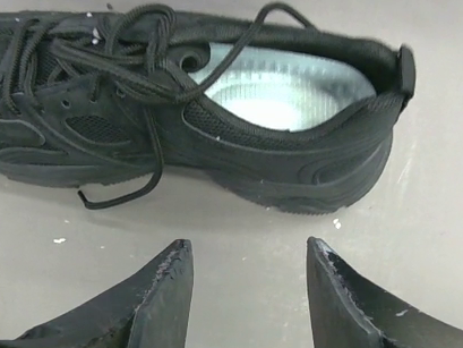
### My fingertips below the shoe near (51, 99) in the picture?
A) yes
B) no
A) yes

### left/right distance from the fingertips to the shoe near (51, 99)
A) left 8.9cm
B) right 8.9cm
A) left 8.9cm

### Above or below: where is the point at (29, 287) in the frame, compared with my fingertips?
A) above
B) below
B) below

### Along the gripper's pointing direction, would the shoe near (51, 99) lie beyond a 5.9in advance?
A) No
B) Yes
A) No

